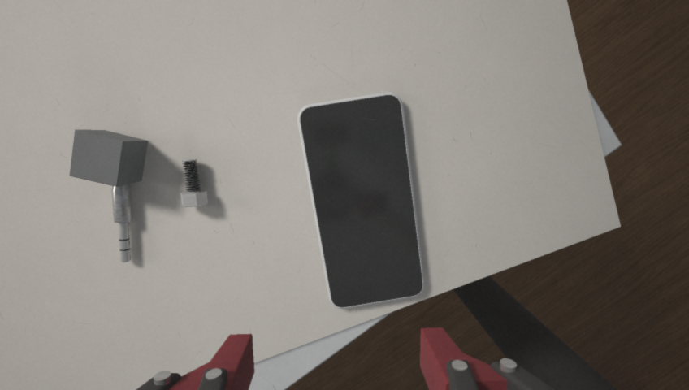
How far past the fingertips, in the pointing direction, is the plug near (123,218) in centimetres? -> 11.6 cm
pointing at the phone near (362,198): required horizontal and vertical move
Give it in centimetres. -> right: 1.9 cm, up: 3.8 cm
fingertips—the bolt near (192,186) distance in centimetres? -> 15.7 cm
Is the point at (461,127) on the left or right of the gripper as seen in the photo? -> right
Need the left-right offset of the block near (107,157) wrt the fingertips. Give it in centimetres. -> left: 14.0 cm
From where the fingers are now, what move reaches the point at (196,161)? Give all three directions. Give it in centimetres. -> left: 9.5 cm, up: 6.5 cm, forward: 11.8 cm
